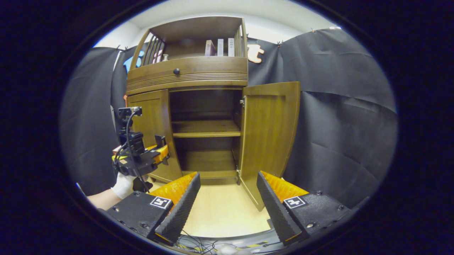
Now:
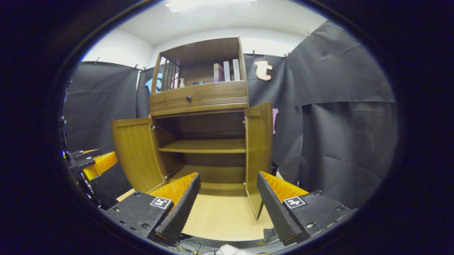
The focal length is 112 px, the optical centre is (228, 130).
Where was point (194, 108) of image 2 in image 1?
[184, 83]
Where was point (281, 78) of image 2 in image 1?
[271, 63]
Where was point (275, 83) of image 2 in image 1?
[264, 66]
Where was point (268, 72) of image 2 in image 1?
[259, 55]
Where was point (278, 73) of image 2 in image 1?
[269, 58]
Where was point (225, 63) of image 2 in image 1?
[220, 40]
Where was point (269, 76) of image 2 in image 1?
[260, 59]
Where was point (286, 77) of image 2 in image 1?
[276, 62]
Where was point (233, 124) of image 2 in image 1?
[219, 104]
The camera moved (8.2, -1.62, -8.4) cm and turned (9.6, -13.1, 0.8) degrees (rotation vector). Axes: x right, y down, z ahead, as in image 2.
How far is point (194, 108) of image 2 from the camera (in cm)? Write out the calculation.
Match in image 1: (184, 83)
Lens distortion: too large to triangulate
Depth ≈ 53.3 cm
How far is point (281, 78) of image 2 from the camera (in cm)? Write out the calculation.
Match in image 1: (271, 63)
Lens distortion: too large to triangulate
Depth ≈ 100.1 cm
